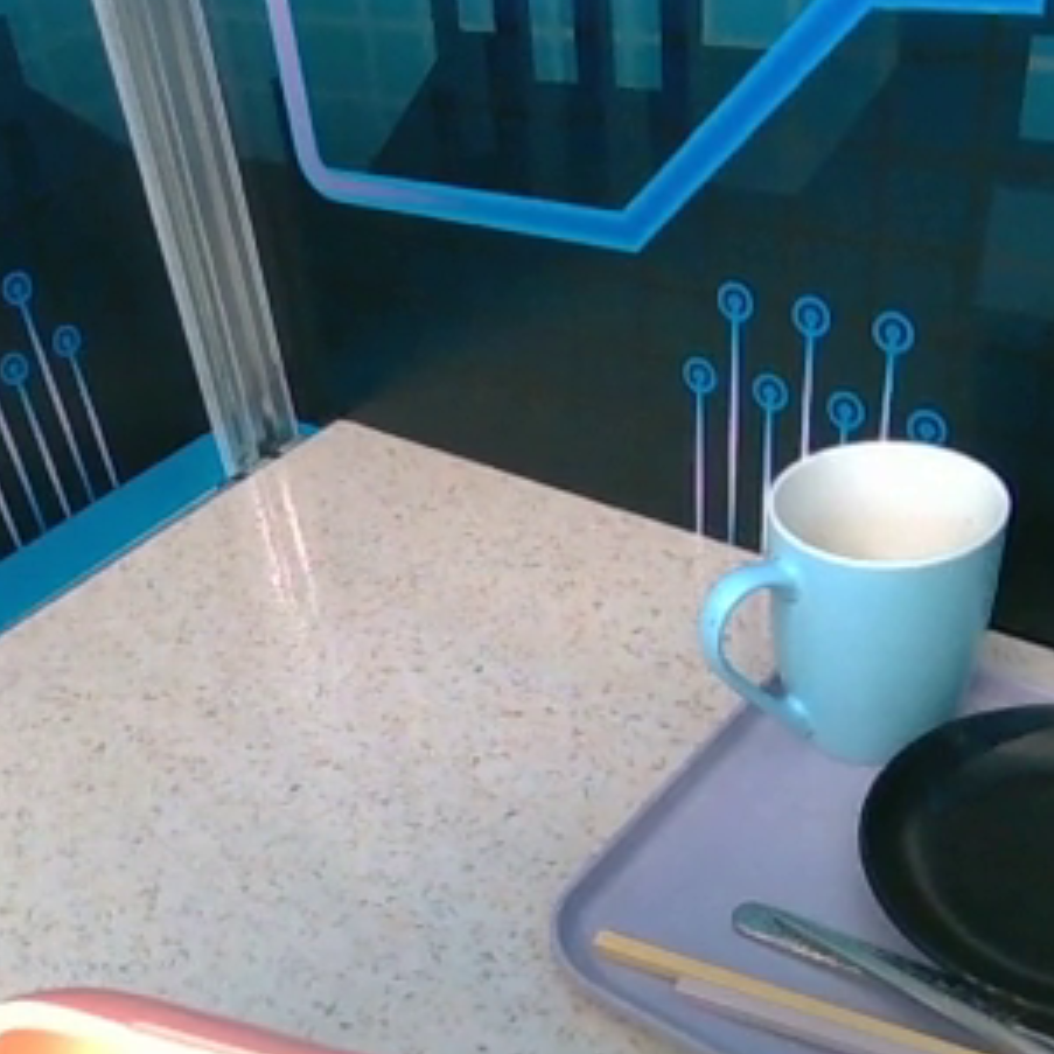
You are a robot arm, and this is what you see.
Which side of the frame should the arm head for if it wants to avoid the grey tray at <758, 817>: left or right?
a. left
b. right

a

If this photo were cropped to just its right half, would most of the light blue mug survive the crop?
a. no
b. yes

b

